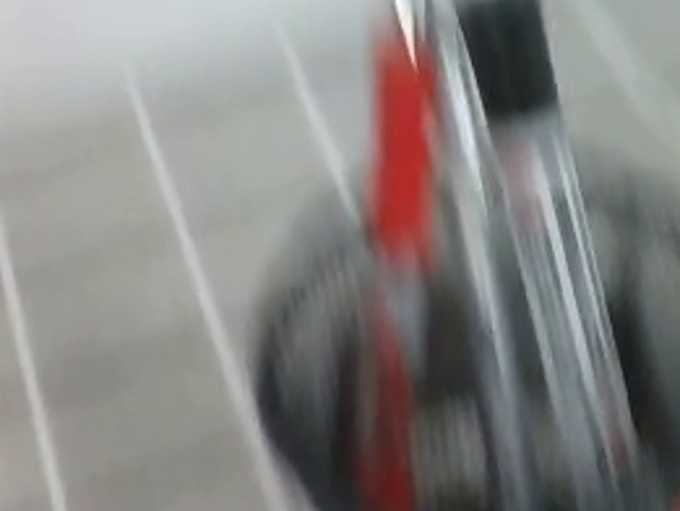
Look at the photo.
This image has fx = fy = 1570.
Point column 488, row 293 or point column 334, row 170: which one is farther away from the camera?
Point column 334, row 170.
Point column 626, row 170 — depth?
49.7 centimetres.
Let me know whether point column 272, row 374 is farther from the camera than 74 centimetres. (Y/N)
N.
At what distance from the camera does point column 29, row 199 appear?
51.8 centimetres.
